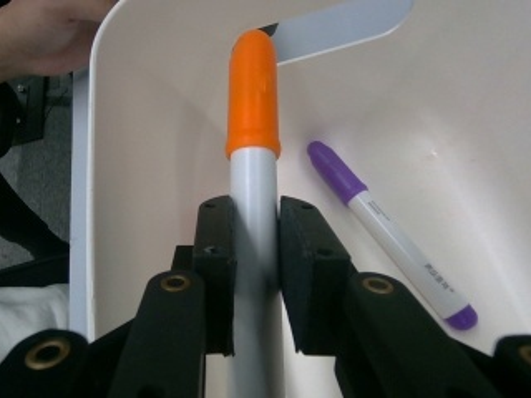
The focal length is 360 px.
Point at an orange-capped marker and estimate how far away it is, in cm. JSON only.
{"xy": [253, 100], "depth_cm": 12.9}
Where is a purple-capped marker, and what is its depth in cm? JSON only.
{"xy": [390, 241], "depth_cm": 20.4}
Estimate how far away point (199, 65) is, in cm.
17.2
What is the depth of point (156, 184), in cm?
15.1
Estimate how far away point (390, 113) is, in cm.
22.4
